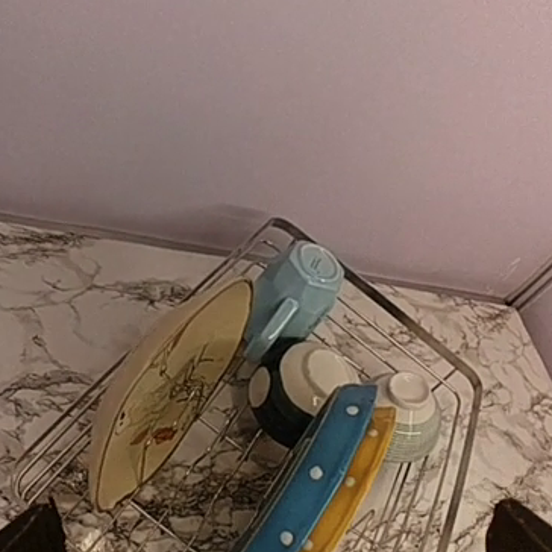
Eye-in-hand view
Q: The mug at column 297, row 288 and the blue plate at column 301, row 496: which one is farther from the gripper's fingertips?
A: The mug.
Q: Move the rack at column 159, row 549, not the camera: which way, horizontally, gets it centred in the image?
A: Right.
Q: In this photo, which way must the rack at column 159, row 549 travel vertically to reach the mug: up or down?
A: Up.
